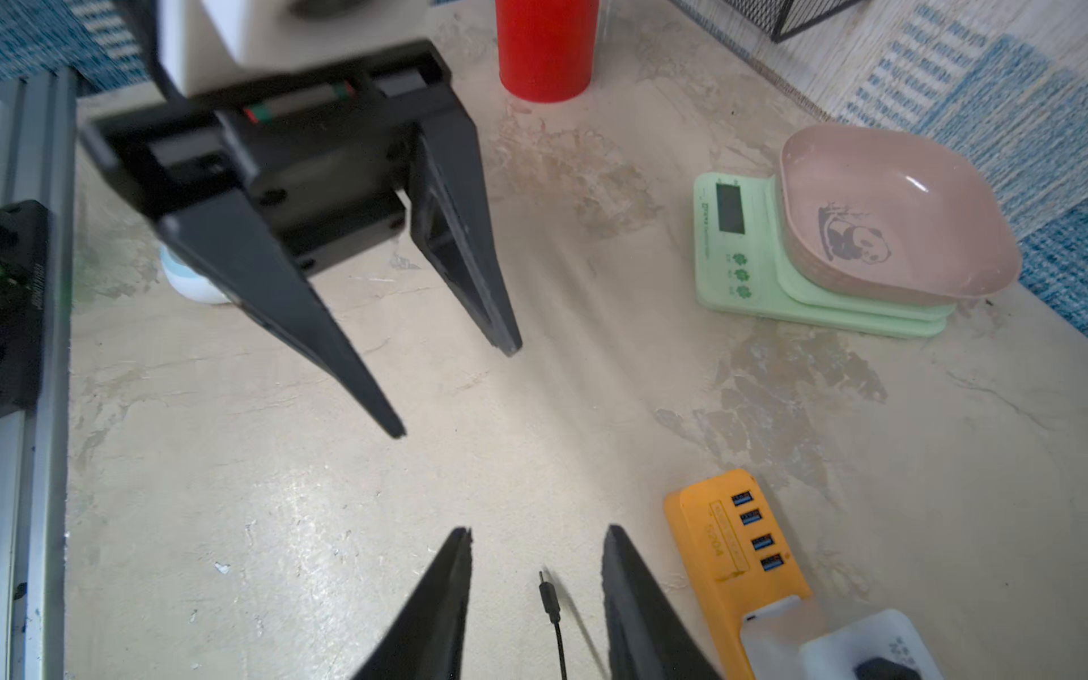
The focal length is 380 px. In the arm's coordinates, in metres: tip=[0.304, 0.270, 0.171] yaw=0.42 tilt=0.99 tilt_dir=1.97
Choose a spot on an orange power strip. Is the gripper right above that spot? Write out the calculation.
Orange power strip: at (742, 568)
Going straight down, the gripper lands at: (530, 565)
Gap right in the image ≈ 0.116 m
Gap up in the image ≈ -0.001 m
Image right, in the arm's axes = (cos(yaw), sin(yaw)) = (cos(0.42), sin(0.42)) = (0.913, 0.408)
Image up, in the arm's axes = (-sin(yaw), cos(yaw)) = (-0.408, 0.913)
Move = gap right × image right + gap up × image up = 0.116 × (0.913, 0.408) + (-0.001) × (-0.408, 0.913) = (0.106, 0.046) m
Target = tip + move = (0.304, 0.270) + (0.106, 0.046) = (0.410, 0.316) m
Distance to move = √(0.106² + 0.046²) = 0.116 m
Lined up (within 0.02 m)? 0.116 ≥ 0.02, so no
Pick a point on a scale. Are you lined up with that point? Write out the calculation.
Scale: at (749, 279)
Going straight down, the gripper lands at: (530, 565)
Gap right in the image ≈ 0.169 m
Gap up in the image ≈ 0.184 m
Image right, in the arm's axes = (cos(yaw), sin(yaw)) = (cos(0.42), sin(0.42)) = (0.913, 0.408)
Image up, in the arm's axes = (-sin(yaw), cos(yaw)) = (-0.408, 0.913)
Move = gap right × image right + gap up × image up = 0.169 × (0.913, 0.408) + 0.184 × (-0.408, 0.913) = (0.079, 0.237) m
Target = tip + move = (0.304, 0.270) + (0.079, 0.237) = (0.383, 0.507) m
Distance to move = √(0.079² + 0.237²) = 0.250 m
Lined up (within 0.02 m)? 0.250 ≥ 0.02, so no
